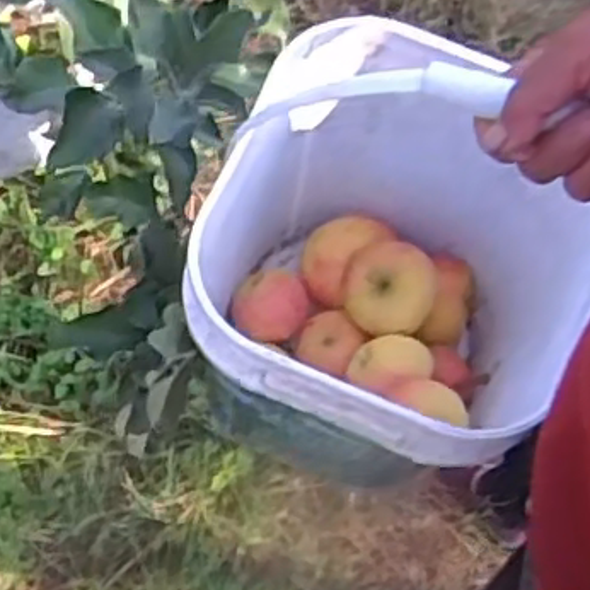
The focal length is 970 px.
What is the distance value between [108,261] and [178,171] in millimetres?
655

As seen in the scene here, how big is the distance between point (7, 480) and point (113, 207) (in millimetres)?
508

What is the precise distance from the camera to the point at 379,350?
74.7cm

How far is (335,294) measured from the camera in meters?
0.789

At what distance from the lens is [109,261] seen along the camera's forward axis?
4.332 ft

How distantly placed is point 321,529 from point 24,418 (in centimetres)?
41.0

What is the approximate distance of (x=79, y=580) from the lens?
121.6cm

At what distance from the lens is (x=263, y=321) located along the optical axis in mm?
790

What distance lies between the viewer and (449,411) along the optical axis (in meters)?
0.704

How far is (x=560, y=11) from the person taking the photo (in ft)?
5.037

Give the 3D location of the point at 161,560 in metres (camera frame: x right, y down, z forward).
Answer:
(-0.168, 0.333, 1.187)

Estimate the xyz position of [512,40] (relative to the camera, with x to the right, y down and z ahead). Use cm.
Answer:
(31.7, -37.1, 152.6)

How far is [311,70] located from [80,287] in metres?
0.740

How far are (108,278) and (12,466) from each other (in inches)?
11.15

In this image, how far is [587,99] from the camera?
0.435 m

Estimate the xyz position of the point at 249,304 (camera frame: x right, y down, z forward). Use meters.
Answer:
(-0.037, 0.009, 0.789)

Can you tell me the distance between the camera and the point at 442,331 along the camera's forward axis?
816mm
